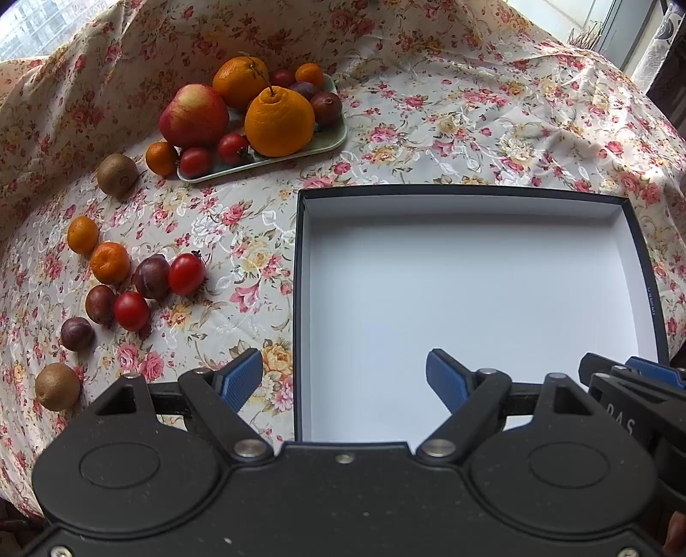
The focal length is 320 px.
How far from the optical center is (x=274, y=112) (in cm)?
25.2

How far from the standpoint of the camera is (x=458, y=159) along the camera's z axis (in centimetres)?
29.1

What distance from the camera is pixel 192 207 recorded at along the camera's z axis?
0.959 feet

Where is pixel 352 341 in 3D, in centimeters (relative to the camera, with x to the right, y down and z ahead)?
(0.5, 4.7, 23.6)

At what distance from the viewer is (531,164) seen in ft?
0.933

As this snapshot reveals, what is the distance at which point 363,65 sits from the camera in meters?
0.333

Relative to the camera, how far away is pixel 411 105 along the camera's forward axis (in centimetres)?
32.7

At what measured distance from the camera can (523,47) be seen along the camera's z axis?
0.346 metres

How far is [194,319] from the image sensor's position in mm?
250

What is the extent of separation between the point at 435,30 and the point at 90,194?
524mm

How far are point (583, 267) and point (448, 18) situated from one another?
1.219ft

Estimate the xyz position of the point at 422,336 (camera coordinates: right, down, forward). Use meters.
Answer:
(0.058, 0.043, 0.234)

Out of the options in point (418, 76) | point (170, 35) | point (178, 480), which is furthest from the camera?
point (418, 76)

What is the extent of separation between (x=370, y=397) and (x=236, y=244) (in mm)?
172

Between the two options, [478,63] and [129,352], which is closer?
[129,352]

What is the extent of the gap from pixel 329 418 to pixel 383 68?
0.402 meters

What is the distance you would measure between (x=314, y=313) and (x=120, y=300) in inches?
6.89

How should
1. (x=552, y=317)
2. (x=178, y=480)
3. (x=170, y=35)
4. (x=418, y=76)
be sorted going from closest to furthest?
(x=178, y=480) < (x=552, y=317) < (x=170, y=35) < (x=418, y=76)

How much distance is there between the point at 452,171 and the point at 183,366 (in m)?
0.302

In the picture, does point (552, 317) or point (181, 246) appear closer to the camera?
point (552, 317)

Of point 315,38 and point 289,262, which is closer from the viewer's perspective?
point 289,262

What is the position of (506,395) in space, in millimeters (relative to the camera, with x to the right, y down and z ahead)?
(47, 35, 82)

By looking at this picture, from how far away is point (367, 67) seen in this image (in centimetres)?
33.7
